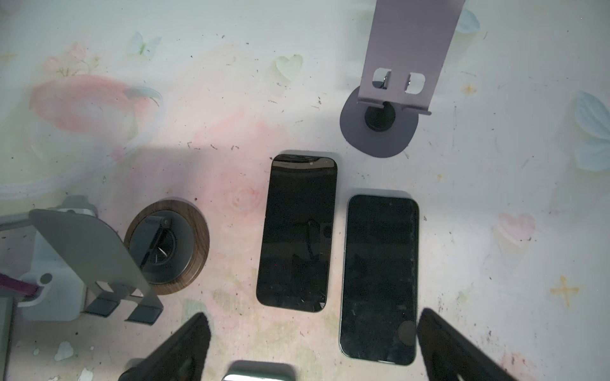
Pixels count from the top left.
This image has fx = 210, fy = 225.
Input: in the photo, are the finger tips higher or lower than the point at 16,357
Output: Higher.
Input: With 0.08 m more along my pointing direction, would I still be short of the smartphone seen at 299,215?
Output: Yes.
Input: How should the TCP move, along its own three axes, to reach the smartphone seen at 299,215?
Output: 0.010 m left, 0.029 m down, 0.133 m forward.
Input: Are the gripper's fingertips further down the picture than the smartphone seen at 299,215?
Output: Yes.
